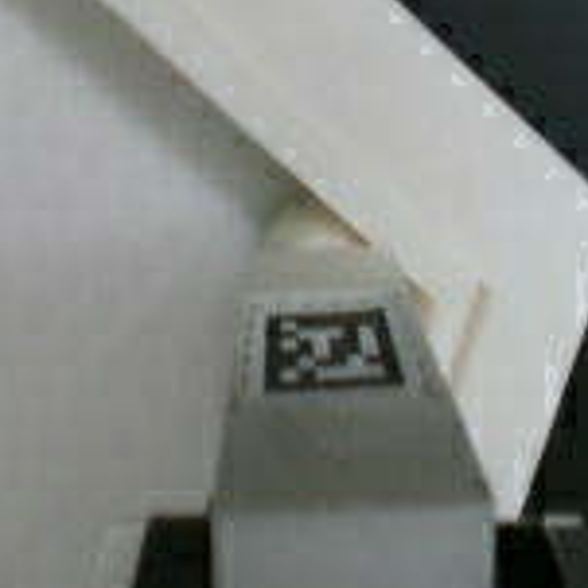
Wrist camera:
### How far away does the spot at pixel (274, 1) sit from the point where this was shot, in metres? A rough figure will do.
0.12

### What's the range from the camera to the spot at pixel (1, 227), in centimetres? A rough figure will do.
15

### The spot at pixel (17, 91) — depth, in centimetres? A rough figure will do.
15

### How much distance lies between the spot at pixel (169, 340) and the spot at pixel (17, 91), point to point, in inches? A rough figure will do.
2

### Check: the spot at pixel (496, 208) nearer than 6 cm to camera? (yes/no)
No

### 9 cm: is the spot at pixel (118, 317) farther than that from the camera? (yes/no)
Yes

